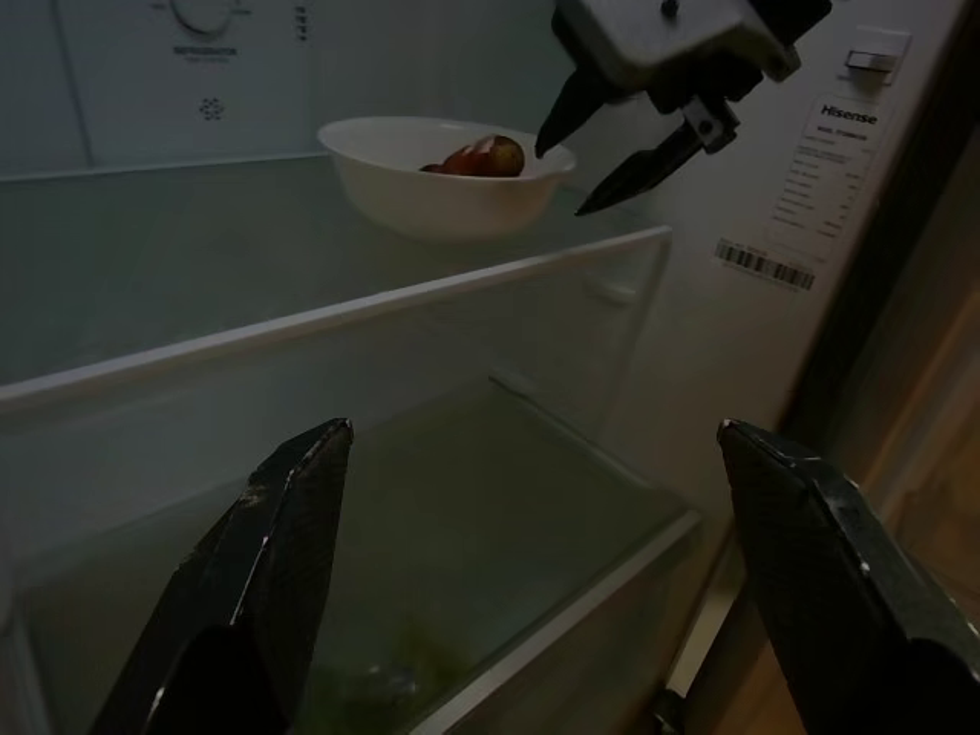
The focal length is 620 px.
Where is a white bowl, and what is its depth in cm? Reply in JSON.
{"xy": [414, 144], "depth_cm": 42.7}
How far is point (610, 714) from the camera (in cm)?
57.6
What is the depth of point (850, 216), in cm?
37.2
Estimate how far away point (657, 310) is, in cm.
47.9
